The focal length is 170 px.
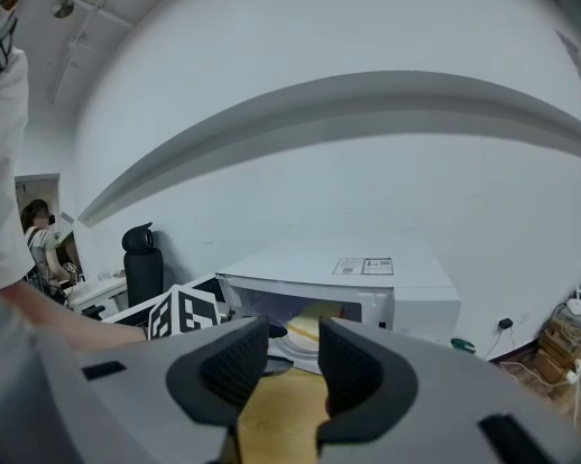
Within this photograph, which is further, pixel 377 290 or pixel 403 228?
pixel 403 228

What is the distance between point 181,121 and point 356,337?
875 mm

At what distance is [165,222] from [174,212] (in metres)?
0.119

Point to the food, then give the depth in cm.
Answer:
(312, 324), 37.5 cm

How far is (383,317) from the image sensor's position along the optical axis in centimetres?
20.8

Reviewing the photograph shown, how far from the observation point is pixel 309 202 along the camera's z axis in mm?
644

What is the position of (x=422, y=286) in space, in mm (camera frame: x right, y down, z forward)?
(163, 67, 173)

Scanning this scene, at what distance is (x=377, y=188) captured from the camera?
567 millimetres

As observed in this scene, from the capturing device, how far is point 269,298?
510mm

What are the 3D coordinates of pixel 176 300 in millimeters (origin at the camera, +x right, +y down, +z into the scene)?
(-119, 72, 150)

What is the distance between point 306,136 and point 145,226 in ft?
3.223

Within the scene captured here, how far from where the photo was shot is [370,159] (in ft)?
1.824

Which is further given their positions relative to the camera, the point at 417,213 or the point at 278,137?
the point at 278,137

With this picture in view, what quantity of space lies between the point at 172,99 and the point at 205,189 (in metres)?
0.476

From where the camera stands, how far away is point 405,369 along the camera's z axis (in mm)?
45

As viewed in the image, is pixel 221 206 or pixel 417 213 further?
pixel 221 206

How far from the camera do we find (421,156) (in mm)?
501

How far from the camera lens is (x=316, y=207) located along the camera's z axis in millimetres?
639
